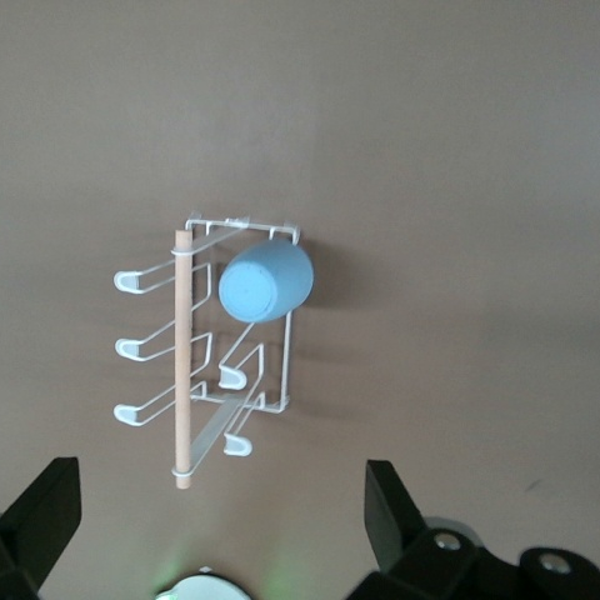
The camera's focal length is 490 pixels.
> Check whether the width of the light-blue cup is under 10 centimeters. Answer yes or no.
yes
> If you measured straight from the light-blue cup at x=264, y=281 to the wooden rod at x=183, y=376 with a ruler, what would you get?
My estimate is 11.5 centimeters.
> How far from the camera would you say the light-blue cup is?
40.6 centimeters or so.
